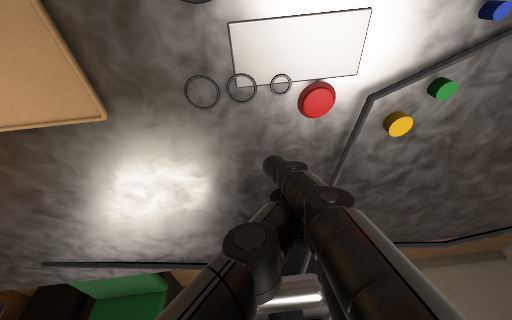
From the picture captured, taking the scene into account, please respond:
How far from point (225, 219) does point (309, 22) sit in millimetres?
537

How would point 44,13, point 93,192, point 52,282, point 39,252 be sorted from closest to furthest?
1. point 44,13
2. point 93,192
3. point 39,252
4. point 52,282

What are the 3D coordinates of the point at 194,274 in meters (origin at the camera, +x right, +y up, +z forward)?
(-0.849, -1.580, 2.827)

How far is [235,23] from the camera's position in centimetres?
30.3

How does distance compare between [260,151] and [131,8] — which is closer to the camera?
[131,8]

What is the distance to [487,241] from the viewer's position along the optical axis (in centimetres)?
290.2

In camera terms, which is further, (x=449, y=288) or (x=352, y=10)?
(x=449, y=288)

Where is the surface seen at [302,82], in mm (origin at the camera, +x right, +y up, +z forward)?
(85, 142, 376)

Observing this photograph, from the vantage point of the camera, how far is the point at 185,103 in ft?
1.258

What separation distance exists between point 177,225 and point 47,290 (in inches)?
133.47

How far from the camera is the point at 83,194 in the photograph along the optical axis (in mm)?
515

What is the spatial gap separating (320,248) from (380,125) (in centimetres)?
47.7

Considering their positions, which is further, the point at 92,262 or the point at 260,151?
the point at 92,262

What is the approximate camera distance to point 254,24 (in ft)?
1.001

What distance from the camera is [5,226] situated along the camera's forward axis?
570 mm

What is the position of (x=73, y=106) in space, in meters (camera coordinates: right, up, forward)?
(-0.323, 0.095, 0.362)

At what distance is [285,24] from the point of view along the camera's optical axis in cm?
30.8

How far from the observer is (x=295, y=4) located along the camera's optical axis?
0.300 metres

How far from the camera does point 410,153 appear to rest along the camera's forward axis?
0.514m

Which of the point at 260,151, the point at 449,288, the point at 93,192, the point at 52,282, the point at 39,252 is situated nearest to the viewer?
the point at 260,151

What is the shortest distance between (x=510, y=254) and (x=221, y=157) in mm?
4777

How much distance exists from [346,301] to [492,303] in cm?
445.9

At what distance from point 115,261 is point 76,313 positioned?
9.153 ft
